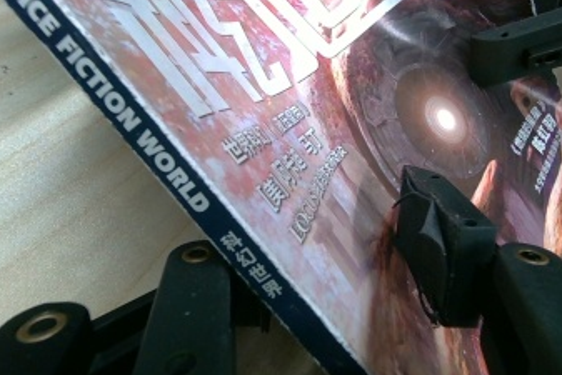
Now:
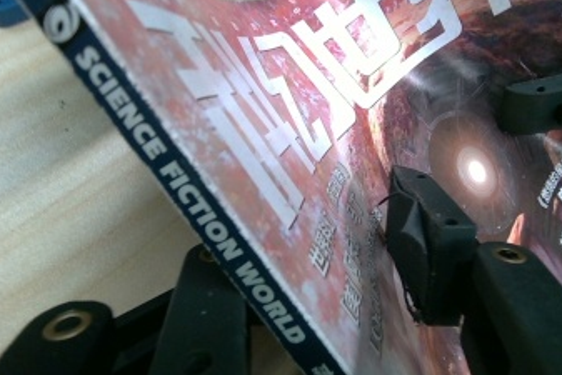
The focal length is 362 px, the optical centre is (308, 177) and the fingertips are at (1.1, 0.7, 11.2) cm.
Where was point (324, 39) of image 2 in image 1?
out of view
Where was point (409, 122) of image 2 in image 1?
[374, 72]
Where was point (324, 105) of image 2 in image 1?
[284, 52]
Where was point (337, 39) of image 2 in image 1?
out of view
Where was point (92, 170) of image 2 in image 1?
[36, 133]
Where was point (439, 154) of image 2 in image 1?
[406, 101]
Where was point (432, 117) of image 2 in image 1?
[398, 68]
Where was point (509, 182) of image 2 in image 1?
[480, 130]
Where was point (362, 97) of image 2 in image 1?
[325, 47]
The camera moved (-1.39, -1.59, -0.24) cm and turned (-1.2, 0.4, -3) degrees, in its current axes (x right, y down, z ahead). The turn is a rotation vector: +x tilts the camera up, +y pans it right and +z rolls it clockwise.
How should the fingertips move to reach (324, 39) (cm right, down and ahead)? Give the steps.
Match in image 1: out of view, so can't triangulate
Depth ~ 13.5 cm
Right of the camera = (x - centre x) * depth / focal length = (324 - 308) * 13.5 / 362 = 0.6 cm
Down from the camera = (y - centre y) * depth / focal length = (39 - 177) * 13.5 / 362 = -5.1 cm
Offset = (right, down, depth) - fingertips = (0.6, -5.1, 13.5) - (1.1, 0.7, 11.2) = (-0.5, -5.8, 2.3) cm
Between the fingers? no
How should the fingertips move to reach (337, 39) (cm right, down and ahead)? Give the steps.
Match in image 1: out of view, so can't triangulate
Depth ~ 13.8 cm
Right of the camera = (x - centre x) * depth / focal length = (337 - 308) * 13.8 / 362 = 1.1 cm
Down from the camera = (y - centre y) * depth / focal length = (39 - 177) * 13.8 / 362 = -5.3 cm
Offset = (right, down, depth) - fingertips = (1.1, -5.3, 13.8) - (1.1, 0.7, 11.2) = (0.0, -6.0, 2.6) cm
Between the fingers? no
